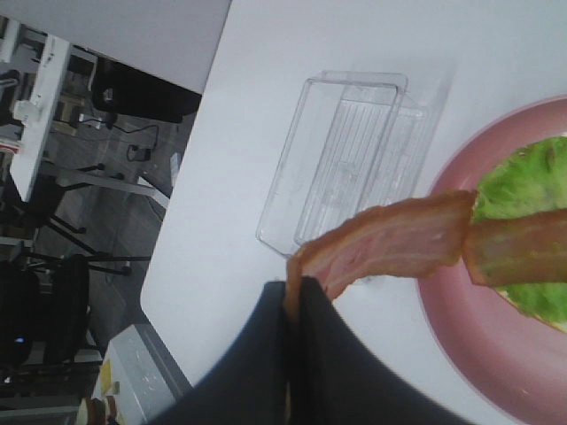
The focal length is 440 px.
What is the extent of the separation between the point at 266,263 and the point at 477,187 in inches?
11.23

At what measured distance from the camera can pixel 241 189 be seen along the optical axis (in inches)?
24.30

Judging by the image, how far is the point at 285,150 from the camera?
1.580 feet

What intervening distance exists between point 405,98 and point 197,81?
1.493ft

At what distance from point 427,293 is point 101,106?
1.366 meters

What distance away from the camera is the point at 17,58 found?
391.1 centimetres

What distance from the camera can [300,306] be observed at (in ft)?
0.331

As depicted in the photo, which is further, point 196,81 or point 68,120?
point 68,120

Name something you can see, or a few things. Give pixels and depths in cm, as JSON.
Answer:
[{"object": "grey floor", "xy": [93, 150], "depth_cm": 382.2}]

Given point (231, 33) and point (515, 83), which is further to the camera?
point (231, 33)

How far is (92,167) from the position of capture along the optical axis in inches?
139.67

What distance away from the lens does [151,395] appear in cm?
126.8

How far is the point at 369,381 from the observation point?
0.234 feet

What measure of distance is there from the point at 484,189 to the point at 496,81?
0.104 m

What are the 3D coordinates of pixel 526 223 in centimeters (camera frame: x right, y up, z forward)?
(15.8, -1.8, 28.9)

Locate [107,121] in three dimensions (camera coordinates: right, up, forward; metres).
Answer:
(-1.410, 0.599, 3.584)

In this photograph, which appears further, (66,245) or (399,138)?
(66,245)

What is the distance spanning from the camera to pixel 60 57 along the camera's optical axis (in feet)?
6.640
